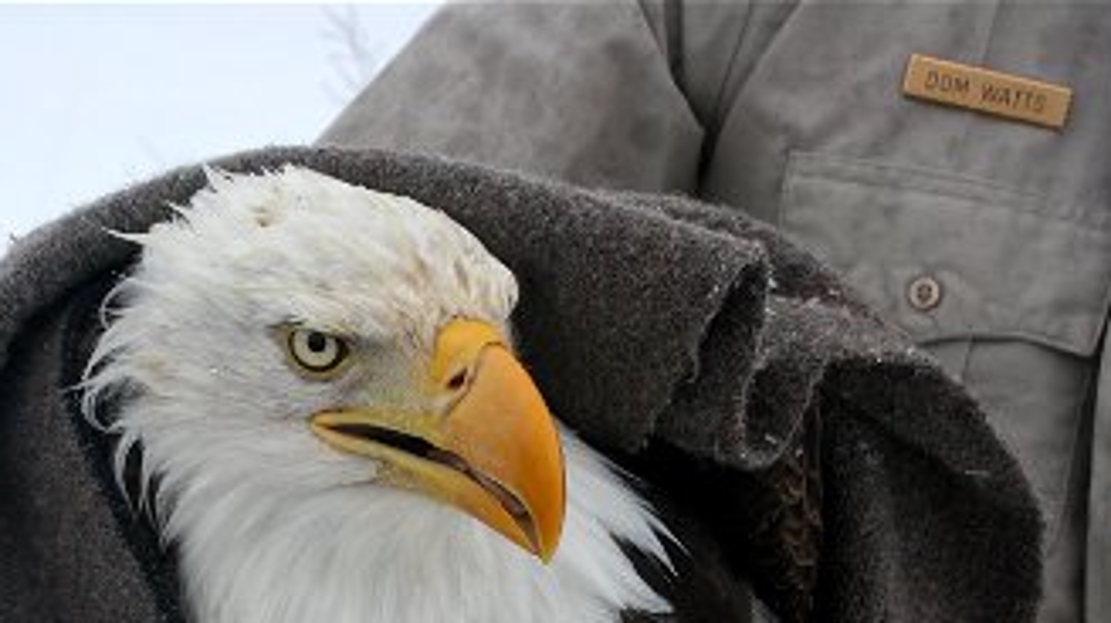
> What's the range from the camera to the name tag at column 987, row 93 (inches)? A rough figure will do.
Somewhere near 37 in.
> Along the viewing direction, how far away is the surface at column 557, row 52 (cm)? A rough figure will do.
About 95 cm from the camera.
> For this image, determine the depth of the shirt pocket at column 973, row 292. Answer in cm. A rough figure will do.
Roughly 96 cm from the viewpoint.
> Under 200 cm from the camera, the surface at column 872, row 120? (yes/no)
Yes.
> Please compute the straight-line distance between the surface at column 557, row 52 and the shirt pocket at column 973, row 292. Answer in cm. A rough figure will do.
Roughly 19 cm.
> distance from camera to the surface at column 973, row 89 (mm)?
It's roughly 950 mm from the lens.
